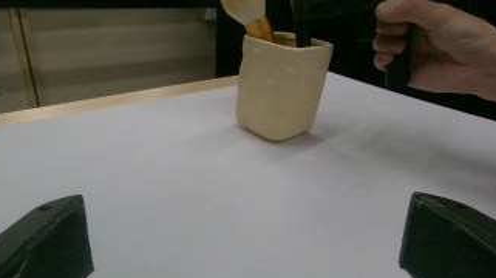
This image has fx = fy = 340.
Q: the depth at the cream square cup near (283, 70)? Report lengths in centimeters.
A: 34.9 centimeters
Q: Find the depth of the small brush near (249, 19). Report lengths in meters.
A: 0.352 meters
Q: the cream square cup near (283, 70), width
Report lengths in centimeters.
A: 9.9 centimeters
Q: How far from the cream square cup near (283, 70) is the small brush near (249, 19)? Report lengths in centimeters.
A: 6.5 centimeters
